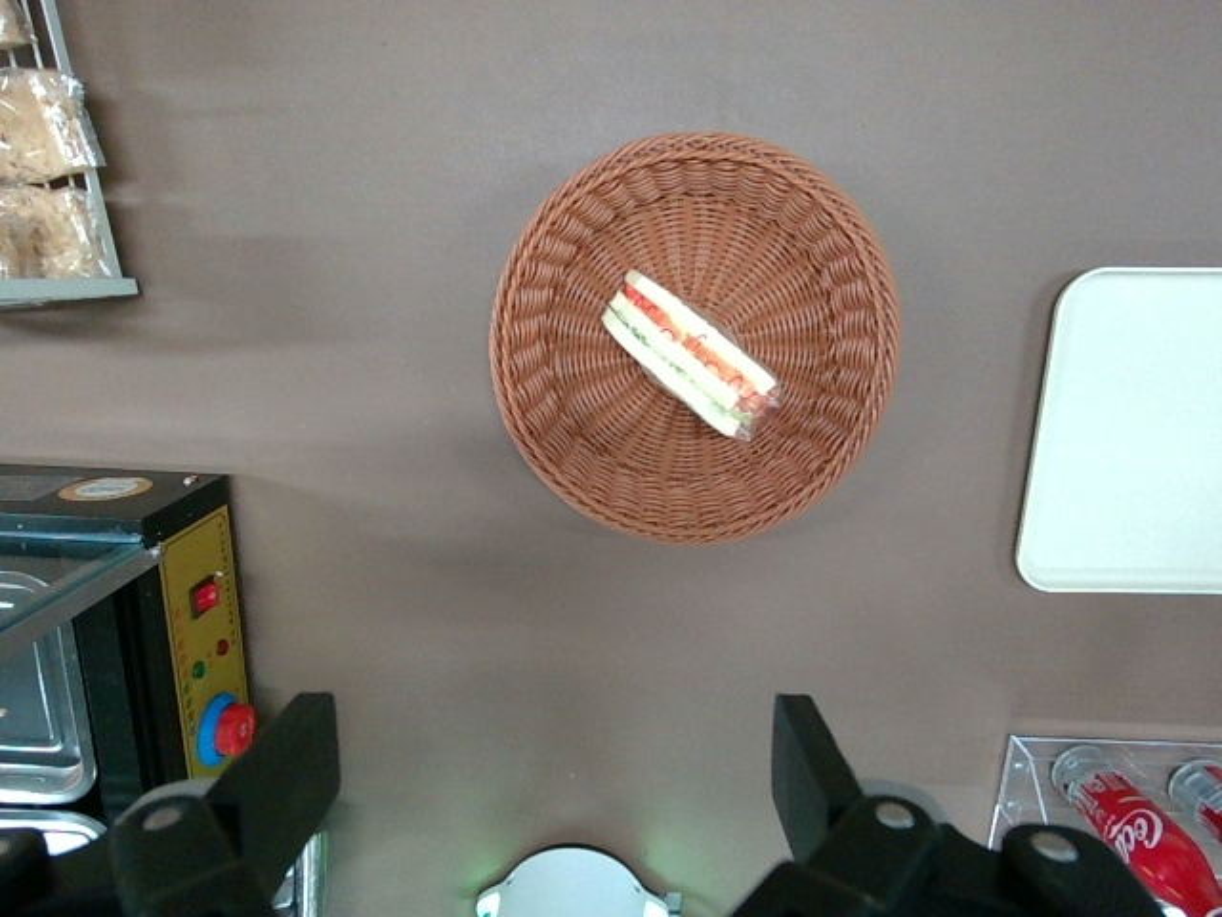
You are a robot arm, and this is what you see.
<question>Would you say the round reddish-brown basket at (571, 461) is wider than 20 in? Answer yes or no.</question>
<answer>No.</answer>
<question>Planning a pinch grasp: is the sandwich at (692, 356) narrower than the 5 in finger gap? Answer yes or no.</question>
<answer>Yes.</answer>
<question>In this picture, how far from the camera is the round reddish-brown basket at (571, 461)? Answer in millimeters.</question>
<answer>576 mm.</answer>
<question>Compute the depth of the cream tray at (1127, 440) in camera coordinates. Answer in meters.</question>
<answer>0.59 m.</answer>
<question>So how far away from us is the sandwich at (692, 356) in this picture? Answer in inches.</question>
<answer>19 in.</answer>
